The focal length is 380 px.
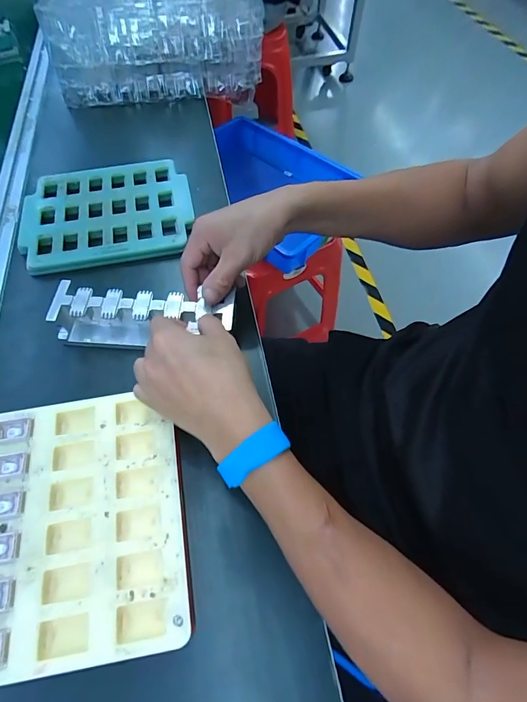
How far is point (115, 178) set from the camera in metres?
0.530

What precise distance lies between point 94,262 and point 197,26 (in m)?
0.449

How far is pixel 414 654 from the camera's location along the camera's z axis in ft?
0.774

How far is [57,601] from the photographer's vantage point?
0.272 meters

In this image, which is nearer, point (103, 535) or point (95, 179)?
point (103, 535)

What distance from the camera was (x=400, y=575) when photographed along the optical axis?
0.265m

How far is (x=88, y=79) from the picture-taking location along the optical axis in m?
0.611

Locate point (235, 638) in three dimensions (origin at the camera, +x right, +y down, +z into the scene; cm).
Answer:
(-2.2, 21.3, 28.6)

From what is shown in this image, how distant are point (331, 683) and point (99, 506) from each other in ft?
0.699

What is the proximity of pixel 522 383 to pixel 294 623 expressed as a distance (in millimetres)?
240

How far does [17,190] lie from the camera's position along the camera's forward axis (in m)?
0.529

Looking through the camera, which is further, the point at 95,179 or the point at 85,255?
the point at 95,179

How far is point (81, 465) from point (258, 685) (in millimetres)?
211

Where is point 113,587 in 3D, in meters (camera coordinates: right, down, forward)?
(-0.113, 0.176, 0.279)

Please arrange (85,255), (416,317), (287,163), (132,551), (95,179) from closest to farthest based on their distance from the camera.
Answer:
1. (132,551)
2. (85,255)
3. (95,179)
4. (287,163)
5. (416,317)

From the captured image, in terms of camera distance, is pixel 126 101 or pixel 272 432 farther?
pixel 126 101

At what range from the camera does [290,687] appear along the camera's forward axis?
0.277m

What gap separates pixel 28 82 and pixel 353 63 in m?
2.106

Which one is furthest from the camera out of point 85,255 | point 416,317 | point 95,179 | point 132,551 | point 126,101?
point 416,317

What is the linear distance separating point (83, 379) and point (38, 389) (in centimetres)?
4.6

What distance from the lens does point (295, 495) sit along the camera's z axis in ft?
0.845

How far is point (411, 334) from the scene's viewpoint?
1.655 feet

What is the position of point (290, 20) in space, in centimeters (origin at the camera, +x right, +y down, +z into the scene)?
(15.3, -190.8, 213.3)
